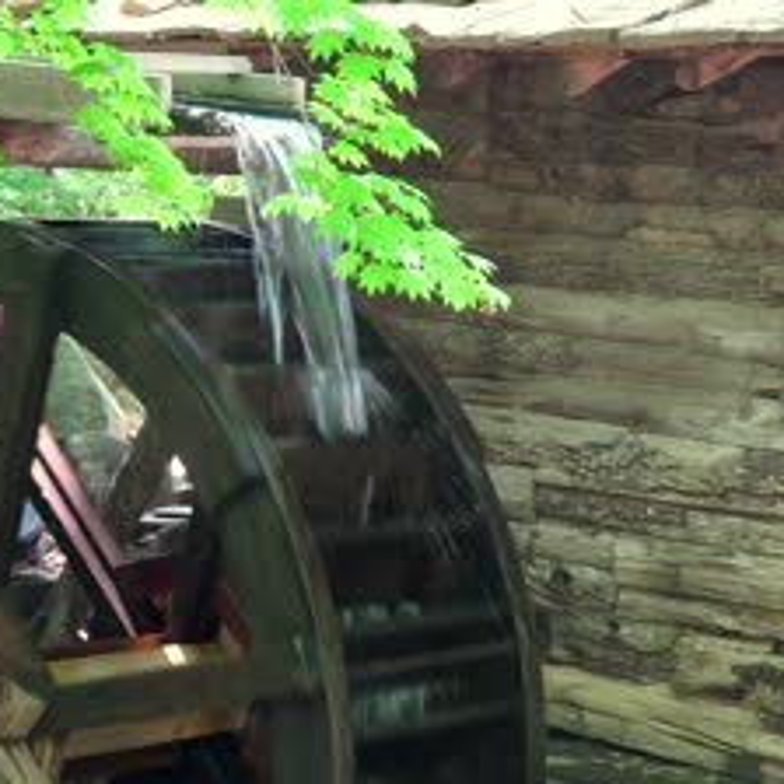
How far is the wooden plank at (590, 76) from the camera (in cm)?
578.3
